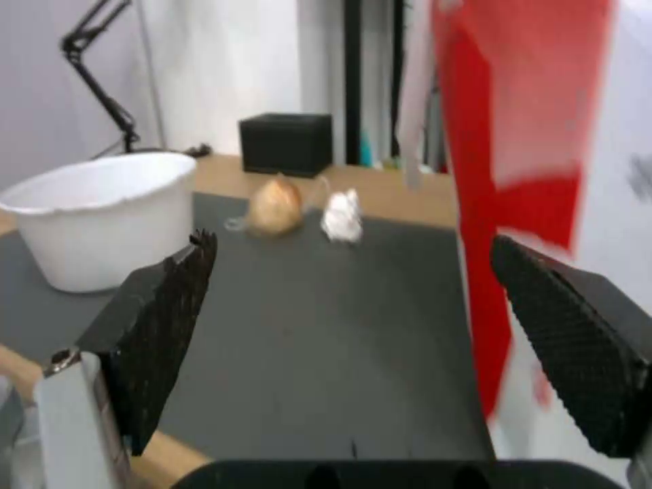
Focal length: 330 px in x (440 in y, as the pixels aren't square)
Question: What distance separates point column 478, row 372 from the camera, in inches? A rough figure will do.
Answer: Measured from the camera, point column 478, row 372 is 9 in away.

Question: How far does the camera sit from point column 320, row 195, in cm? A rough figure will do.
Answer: Measured from the camera, point column 320, row 195 is 66 cm away.

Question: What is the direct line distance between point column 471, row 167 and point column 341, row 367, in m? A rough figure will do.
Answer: Measured point to point, point column 471, row 167 and point column 341, row 367 are 0.18 m apart.

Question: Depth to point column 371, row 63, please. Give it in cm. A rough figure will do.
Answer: Seen from the camera, point column 371, row 63 lies at a depth of 120 cm.

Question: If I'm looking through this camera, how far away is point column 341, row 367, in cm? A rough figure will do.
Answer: From where the picture was taken, point column 341, row 367 is about 31 cm away.

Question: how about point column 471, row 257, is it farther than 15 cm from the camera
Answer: yes

